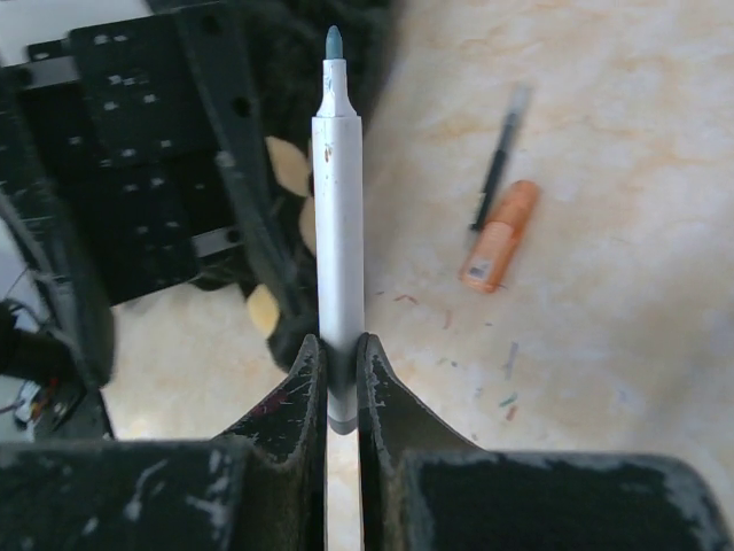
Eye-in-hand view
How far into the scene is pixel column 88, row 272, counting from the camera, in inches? 6.2 in
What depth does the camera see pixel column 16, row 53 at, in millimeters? 182 mm
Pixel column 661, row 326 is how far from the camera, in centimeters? 27.5 cm
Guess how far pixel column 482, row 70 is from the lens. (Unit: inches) 16.7 in
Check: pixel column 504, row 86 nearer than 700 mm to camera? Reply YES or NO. YES
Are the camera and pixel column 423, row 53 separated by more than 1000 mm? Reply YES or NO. NO
